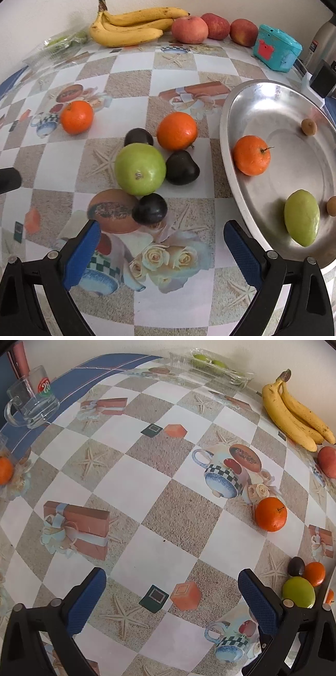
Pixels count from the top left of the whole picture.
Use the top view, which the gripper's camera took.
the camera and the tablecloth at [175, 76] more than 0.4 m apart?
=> nope
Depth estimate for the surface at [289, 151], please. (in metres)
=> approximately 0.154 m
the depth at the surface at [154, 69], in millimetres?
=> approximately 204 mm
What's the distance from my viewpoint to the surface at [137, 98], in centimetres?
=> approximately 18.1 cm
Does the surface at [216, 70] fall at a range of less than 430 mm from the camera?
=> yep
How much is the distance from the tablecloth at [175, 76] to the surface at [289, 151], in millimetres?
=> approximately 179 mm
